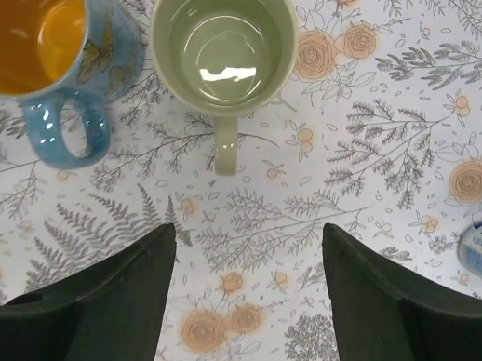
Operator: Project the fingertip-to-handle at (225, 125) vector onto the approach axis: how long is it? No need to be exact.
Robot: 0.09 meters more.
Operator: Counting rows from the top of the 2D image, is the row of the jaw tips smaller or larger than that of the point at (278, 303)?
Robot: The row number is smaller for the jaw tips.
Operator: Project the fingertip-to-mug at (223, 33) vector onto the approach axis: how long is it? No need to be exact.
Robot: 0.20 meters more.
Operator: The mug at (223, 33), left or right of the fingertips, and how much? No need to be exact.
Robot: That's 0.02 meters to the left.
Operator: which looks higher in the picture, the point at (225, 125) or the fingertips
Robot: The point at (225, 125) is higher in the picture.
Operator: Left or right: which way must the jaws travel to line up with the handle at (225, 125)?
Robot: Left, no doubt.
